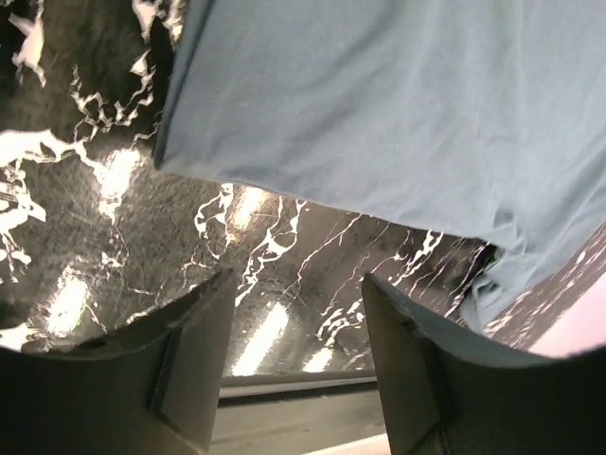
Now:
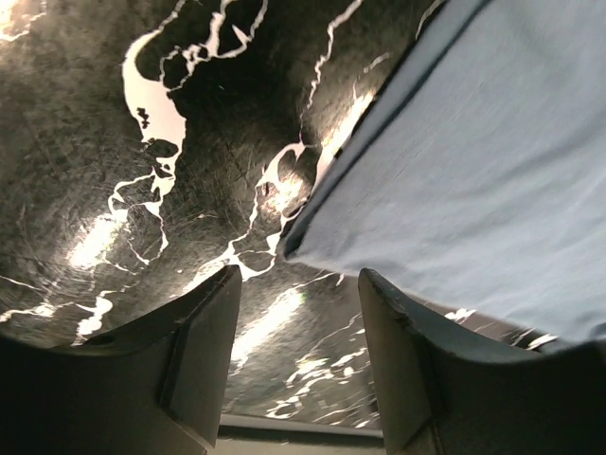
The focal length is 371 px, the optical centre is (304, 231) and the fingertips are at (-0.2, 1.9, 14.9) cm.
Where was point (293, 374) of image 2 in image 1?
[321, 327]
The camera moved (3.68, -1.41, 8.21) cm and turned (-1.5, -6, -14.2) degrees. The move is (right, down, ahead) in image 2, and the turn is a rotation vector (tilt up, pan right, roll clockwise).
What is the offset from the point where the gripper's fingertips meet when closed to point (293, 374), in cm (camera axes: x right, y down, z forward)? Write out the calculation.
Same point in image 1: (321, 327)
Lens distortion: small
With the camera's turn undone = (321, 327) rotated by (1.5, 6, 14.2) degrees = (337, 323)
Disparity in y = 323 − 374 = -51 px
Pixels from centre = 323 − 231 = 92 px
Depth = (focal length × move down − pixels from centre × move ahead) / disparity = (371 × (-1.41) − 92 × 8.21) / (-51) = (-523.11 − 755.32) / (-51) = -1278.43 / (-51) = 25.1 cm
Right of the camera = (x − centre x) × depth / focal length = (293 − 304) × 25.1 / 371 = -0.7 cm
Down from the camera = (y − centre y) × depth / focal length = (374 − 231) × 25.1 / 371 = 9.7 cm
Offset = (right, down, depth) − fingertips = (-0.7, 9.7, 25.1) − (-0.2, 1.9, 14.9) = (-0.5, 7.8, 10.2) cm
Between the fingers? no
